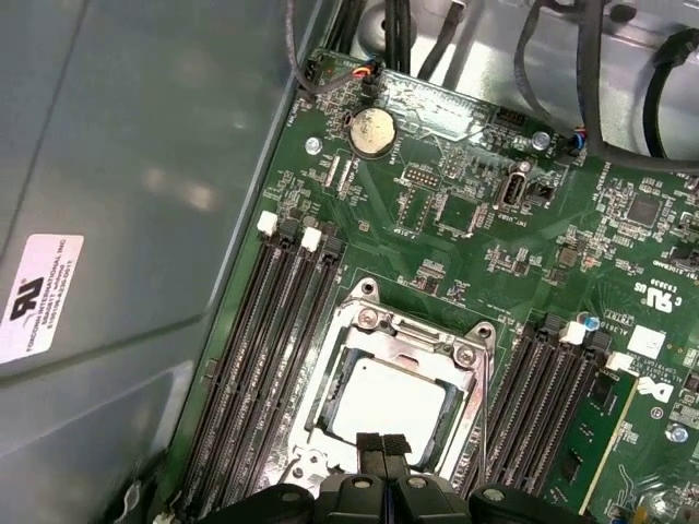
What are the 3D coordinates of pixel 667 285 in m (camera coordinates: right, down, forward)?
(0.139, 0.007, 0.185)

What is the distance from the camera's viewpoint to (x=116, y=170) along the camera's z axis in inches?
4.15

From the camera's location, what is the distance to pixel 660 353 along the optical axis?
7.34 inches

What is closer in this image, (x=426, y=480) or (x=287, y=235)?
(x=426, y=480)

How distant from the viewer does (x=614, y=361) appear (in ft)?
0.556

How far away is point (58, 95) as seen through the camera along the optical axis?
0.266 ft

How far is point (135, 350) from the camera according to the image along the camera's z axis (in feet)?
0.486

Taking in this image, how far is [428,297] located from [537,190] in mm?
65

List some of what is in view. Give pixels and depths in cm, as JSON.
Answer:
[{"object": "cpu cover", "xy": [410, 342], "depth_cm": 19.1}, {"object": "green circuit board", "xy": [437, 218], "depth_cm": 19.4}]

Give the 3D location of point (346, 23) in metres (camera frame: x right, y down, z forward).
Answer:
(0.000, -0.120, 0.210)

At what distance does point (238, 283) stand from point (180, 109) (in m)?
0.095

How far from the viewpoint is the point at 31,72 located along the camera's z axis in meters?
0.074

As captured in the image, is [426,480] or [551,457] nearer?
[426,480]

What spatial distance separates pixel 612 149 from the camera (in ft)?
0.569

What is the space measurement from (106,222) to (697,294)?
0.741 ft

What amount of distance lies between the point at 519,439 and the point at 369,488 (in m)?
0.116

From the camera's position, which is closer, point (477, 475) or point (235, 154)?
point (235, 154)

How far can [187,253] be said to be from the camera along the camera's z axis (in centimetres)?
16.1
